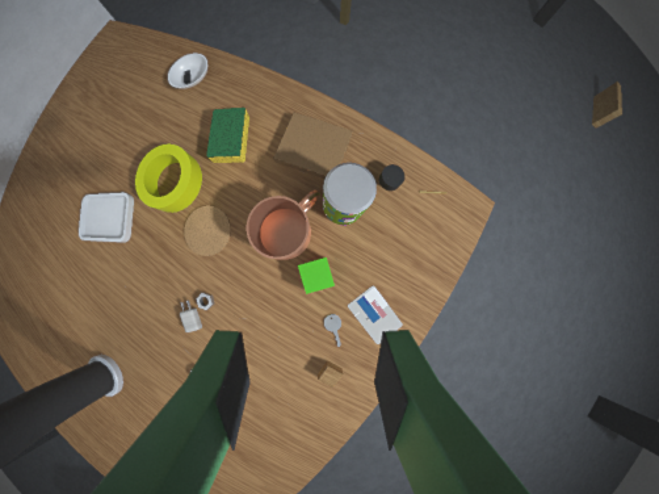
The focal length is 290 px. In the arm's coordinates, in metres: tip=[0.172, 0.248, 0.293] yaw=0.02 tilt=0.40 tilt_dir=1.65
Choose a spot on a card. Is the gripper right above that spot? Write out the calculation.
Card: pixel (374, 314)
Spot straight below the gripper: (318, 284)
Error right in the image ≈ 0.092 m
Error up in the image ≈ -0.055 m
Image right, in the arm's axes = (cos(yaw), sin(yaw)) = (cos(0.02), sin(0.02)) = (1.000, 0.020)
Image up, in the arm's axes = (-sin(yaw), cos(yaw)) = (-0.020, 1.000)
Move = error right × image right + error up × image up = 0.092 × (1.000, 0.020) + (-0.055) × (-0.020, 1.000) = (0.093, -0.053) m
Target = tip + move = (0.172, 0.248) + (0.093, -0.053) = (0.265, 0.195) m
Distance to move = √(0.093² + (-0.053)²) = 0.107 m
Lined up (within 0.02 m)? 0.107 ≥ 0.02, so no
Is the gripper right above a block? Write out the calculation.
Block: pixel (317, 275)
Spot straight below the gripper: (318, 284)
Error right in the image ≈ -0.002 m
Error up in the image ≈ 0.013 m
Image right, in the arm's axes = (cos(yaw), sin(yaw)) = (cos(0.02), sin(0.02)) = (1.000, 0.020)
Image up, in the arm's axes = (-sin(yaw), cos(yaw)) = (-0.020, 1.000)
Move = error right × image right + error up × image up = -0.002 × (1.000, 0.020) + 0.013 × (-0.020, 1.000) = (-0.002, 0.013) m
Target = tip + move = (0.172, 0.248) + (-0.002, 0.013) = (0.170, 0.261) m
Distance to move = √((-0.002)² + 0.013²) = 0.013 m
Lined up (within 0.02 m)? 0.013 < 0.02, so yes
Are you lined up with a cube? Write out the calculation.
Cube: pixel (330, 373)
Spot straight below the gripper: (318, 284)
Error right in the image ≈ 0.019 m
Error up in the image ≈ -0.144 m
Image right, in the arm's axes = (cos(yaw), sin(yaw)) = (cos(0.02), sin(0.02)) = (1.000, 0.020)
Image up, in the arm's axes = (-sin(yaw), cos(yaw)) = (-0.020, 1.000)
Move = error right × image right + error up × image up = 0.019 × (1.000, 0.020) + (-0.144) × (-0.020, 1.000) = (0.022, -0.144) m
Target = tip + move = (0.172, 0.248) + (0.022, -0.144) = (0.194, 0.104) m
Distance to move = √(0.022² + (-0.144)²) = 0.146 m
Lined up (within 0.02 m)? 0.146 ≥ 0.02, so no
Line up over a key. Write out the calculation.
Key: pixel (334, 325)
Spot straight below the gripper: (318, 284)
Error right in the image ≈ 0.025 m
Error up in the image ≈ -0.070 m
Image right, in the arm's axes = (cos(yaw), sin(yaw)) = (cos(0.02), sin(0.02)) = (1.000, 0.020)
Image up, in the arm's axes = (-sin(yaw), cos(yaw)) = (-0.020, 1.000)
Move = error right × image right + error up × image up = 0.025 × (1.000, 0.020) + (-0.070) × (-0.020, 1.000) = (0.026, -0.070) m
Target = tip + move = (0.172, 0.248) + (0.026, -0.070) = (0.198, 0.178) m
Distance to move = √(0.026² + (-0.070)²) = 0.075 m
Lined up to begin with (within 0.02 m)? 0.075 ≥ 0.02, so no
